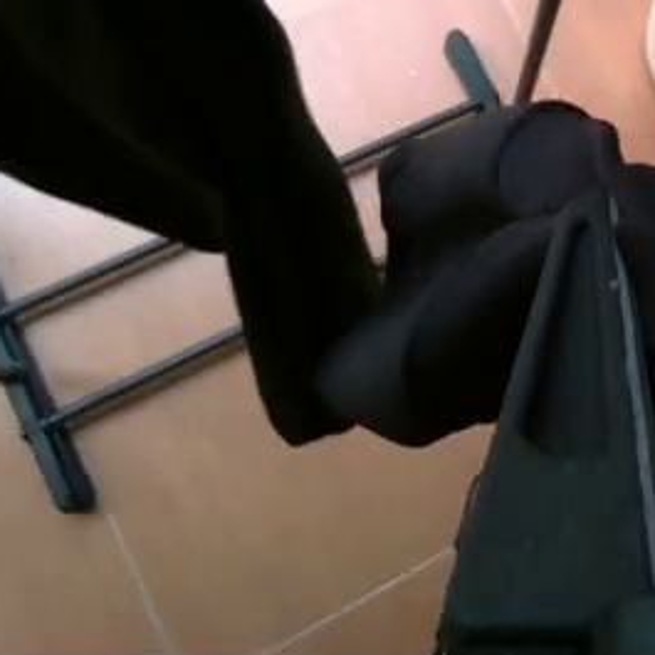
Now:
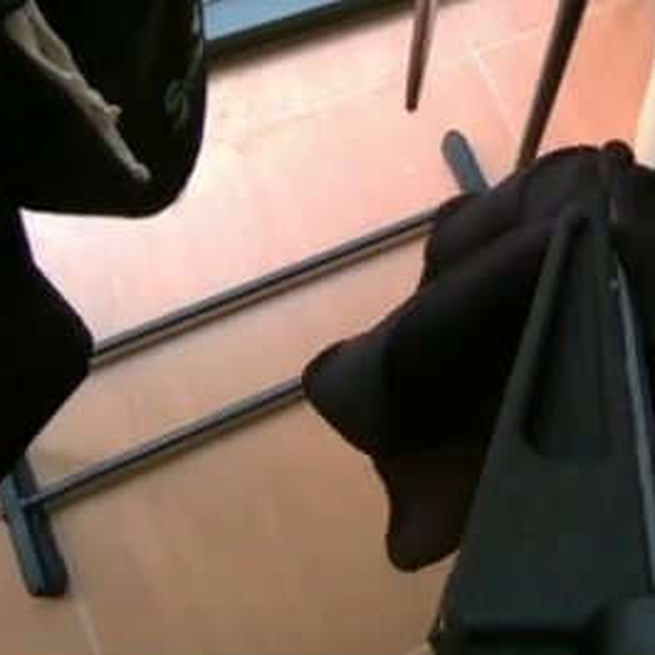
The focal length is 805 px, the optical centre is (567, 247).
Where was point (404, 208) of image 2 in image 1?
[408, 114]
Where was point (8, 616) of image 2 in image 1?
[39, 533]
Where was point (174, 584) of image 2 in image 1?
[200, 498]
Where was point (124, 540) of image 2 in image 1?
[148, 456]
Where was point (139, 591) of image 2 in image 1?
[167, 506]
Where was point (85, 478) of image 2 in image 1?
[103, 397]
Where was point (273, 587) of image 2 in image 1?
[298, 497]
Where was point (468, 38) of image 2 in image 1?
out of view
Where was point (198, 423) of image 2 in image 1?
[212, 340]
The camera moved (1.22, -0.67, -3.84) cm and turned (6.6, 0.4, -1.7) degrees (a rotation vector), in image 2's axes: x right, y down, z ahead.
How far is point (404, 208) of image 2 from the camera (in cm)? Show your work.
In image 1: (408, 114)
Lens distortion: small
Without the rotation = (408, 114) rotated by (-6.6, -0.4, 1.7) degrees = (407, 203)
Shift in y = 203 - 208 = -5 px, too small to triangulate
Depth by eye ≈ 130.1 cm
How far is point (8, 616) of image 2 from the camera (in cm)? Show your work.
In image 1: (39, 533)
Lens distortion: too large to triangulate
Depth by eye ≈ 103.8 cm
